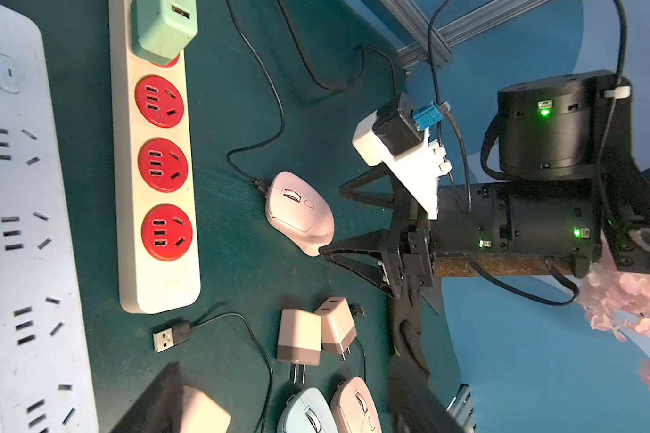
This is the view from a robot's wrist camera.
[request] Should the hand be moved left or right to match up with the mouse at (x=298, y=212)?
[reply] Right!
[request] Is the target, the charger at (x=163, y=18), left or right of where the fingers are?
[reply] Left!
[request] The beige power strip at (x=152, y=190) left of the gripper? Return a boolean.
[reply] true
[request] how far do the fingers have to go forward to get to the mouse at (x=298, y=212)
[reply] The mouse at (x=298, y=212) is 21.6 cm ahead.
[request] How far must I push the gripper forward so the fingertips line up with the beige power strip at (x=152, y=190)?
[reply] 12.2 cm more.
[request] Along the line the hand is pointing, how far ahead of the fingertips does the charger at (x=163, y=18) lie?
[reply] Approximately 15.0 cm.
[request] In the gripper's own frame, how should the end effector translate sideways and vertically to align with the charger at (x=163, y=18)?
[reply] Move 7.4 cm left and 8.6 cm up.
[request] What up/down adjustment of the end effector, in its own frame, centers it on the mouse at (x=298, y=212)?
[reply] It's 8.3 cm down in the gripper's frame.
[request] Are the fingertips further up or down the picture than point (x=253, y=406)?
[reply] The fingertips are further up in the picture.
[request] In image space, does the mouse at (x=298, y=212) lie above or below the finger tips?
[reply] The mouse at (x=298, y=212) appears above the finger tips in the picture.
